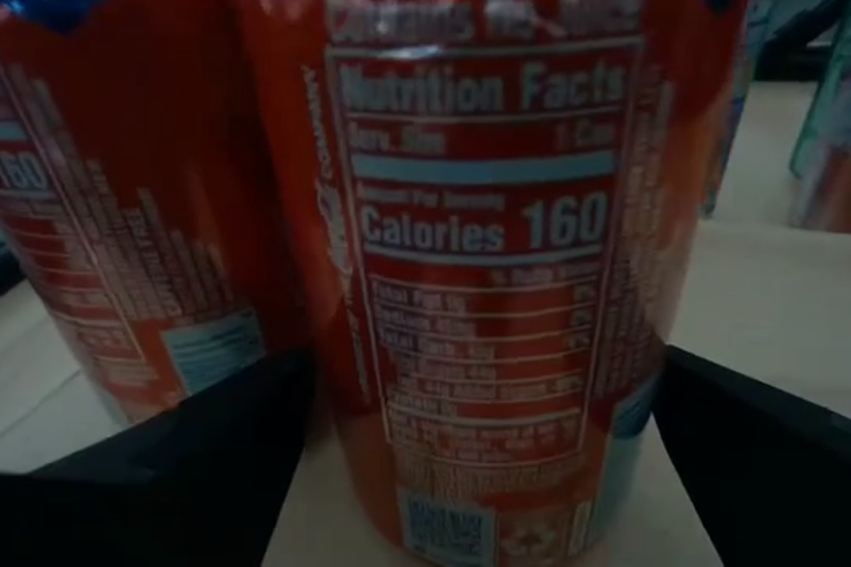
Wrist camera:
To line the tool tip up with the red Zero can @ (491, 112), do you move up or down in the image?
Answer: Up
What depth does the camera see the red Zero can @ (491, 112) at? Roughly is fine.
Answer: 2 in
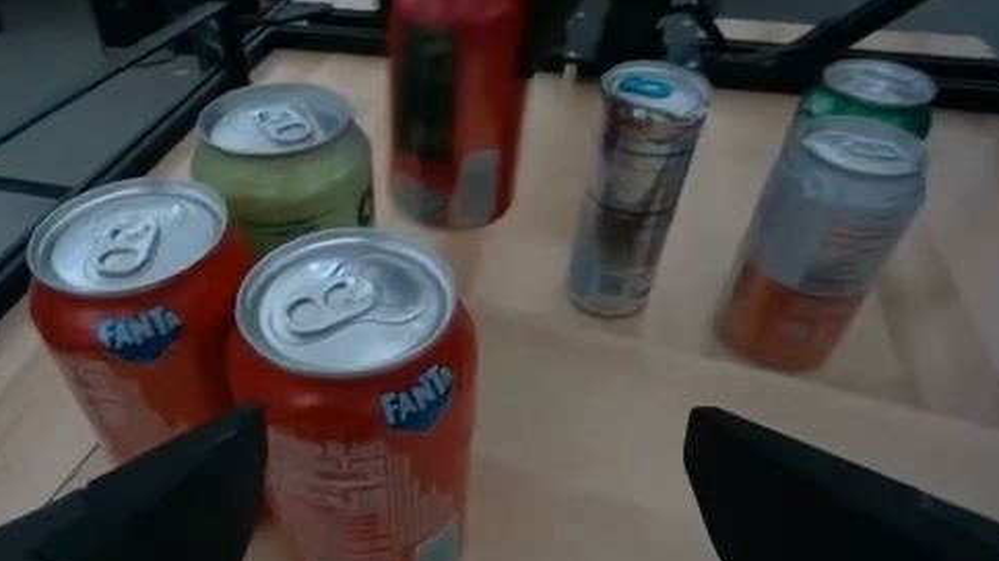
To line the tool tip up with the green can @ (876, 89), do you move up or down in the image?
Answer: Up
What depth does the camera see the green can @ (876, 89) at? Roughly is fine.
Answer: 13 in
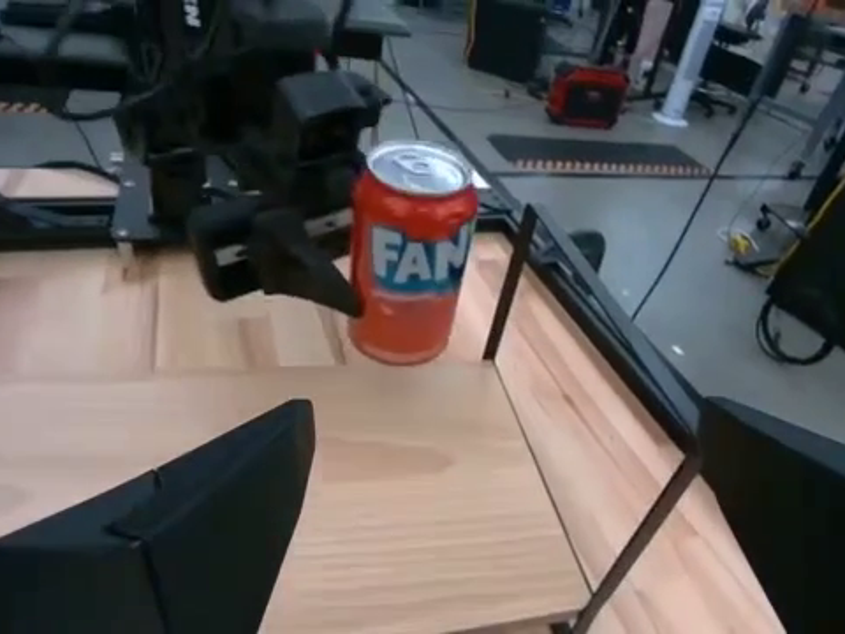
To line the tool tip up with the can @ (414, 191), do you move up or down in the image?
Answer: Up
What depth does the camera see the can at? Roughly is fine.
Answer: 11 in
